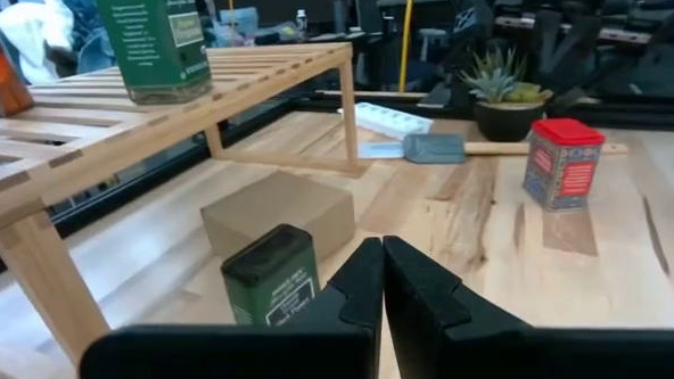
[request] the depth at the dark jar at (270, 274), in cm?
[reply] I'd estimate 23.3 centimetres.
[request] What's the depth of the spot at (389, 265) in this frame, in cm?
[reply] 8.6 centimetres, roughly.
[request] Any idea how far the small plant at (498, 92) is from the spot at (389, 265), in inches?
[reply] Just about 21.4 inches.
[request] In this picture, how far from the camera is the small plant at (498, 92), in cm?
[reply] Estimated at 55.0 centimetres.
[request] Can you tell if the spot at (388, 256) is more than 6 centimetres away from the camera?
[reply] Yes
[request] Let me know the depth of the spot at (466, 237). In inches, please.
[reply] The spot at (466, 237) sits about 14.7 inches away.
